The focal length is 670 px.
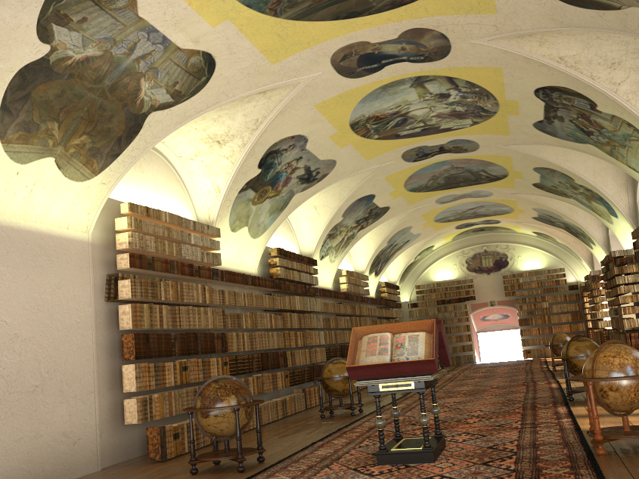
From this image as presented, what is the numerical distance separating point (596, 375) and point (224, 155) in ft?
32.3

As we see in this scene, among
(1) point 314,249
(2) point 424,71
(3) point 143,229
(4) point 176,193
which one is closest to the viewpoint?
(3) point 143,229

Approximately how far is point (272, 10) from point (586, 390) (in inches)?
301

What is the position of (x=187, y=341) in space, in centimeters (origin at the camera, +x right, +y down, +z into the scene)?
(-276, 215, 1409)

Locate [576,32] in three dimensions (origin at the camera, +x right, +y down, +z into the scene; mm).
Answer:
(4688, -3785, 12186)

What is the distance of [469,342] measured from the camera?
128 feet

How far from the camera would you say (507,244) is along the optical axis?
3917 cm

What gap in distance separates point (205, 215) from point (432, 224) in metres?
18.8

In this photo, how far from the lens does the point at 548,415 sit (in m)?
12.7

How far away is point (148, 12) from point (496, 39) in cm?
658

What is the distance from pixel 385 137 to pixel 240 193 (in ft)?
15.3

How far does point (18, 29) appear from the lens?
893cm

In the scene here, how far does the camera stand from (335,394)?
1673 centimetres

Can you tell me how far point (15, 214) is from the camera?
414 inches

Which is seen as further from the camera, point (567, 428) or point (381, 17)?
point (381, 17)

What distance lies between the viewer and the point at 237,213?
57.3 ft

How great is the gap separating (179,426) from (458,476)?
20.1 feet

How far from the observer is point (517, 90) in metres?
15.4

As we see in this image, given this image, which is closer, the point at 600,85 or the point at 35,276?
the point at 35,276

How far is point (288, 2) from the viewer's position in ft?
36.5

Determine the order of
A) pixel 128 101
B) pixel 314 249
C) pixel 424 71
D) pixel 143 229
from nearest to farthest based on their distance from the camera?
pixel 128 101, pixel 143 229, pixel 424 71, pixel 314 249

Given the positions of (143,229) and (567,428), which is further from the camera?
(143,229)

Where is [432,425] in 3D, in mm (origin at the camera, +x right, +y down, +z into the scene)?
(2201, 3617, 13008)
